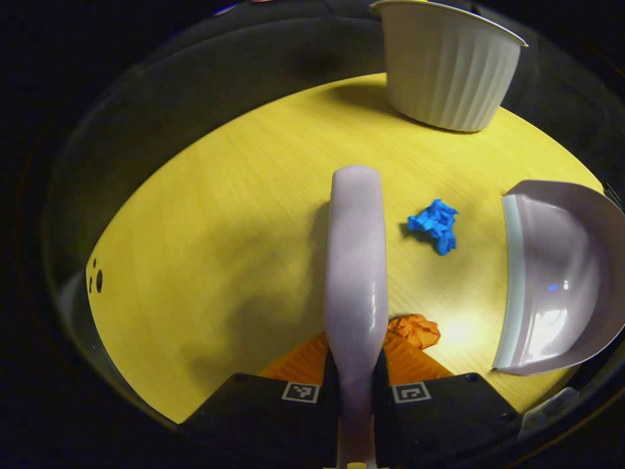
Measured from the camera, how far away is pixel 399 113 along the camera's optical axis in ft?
0.864

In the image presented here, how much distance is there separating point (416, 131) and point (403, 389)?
0.323 metres

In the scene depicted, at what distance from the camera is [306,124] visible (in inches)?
11.26

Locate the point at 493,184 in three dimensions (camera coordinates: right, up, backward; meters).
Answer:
(0.213, 0.072, -0.174)

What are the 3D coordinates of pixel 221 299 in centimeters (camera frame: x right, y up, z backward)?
(-9.6, -7.3, -18.9)

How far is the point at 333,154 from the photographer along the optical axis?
0.242m

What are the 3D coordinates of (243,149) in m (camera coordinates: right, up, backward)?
(-0.114, 0.148, -0.290)

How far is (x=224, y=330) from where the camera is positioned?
6.86 inches

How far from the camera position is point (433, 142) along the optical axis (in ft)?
0.732

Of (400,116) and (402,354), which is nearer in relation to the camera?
(402,354)

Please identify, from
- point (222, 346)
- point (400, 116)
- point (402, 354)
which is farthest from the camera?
point (400, 116)

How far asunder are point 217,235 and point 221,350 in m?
0.140

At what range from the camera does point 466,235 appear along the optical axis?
0.160 m

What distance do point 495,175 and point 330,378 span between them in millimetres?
296

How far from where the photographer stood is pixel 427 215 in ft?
0.489

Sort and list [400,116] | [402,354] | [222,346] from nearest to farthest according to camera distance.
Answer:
[402,354] < [222,346] < [400,116]

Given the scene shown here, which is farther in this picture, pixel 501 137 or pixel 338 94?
pixel 338 94

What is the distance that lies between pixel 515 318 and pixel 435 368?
12.4 centimetres

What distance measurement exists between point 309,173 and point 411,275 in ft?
0.549

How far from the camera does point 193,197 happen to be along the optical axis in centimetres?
26.7

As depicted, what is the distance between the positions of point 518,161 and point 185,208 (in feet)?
1.651

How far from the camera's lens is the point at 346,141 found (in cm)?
25.0
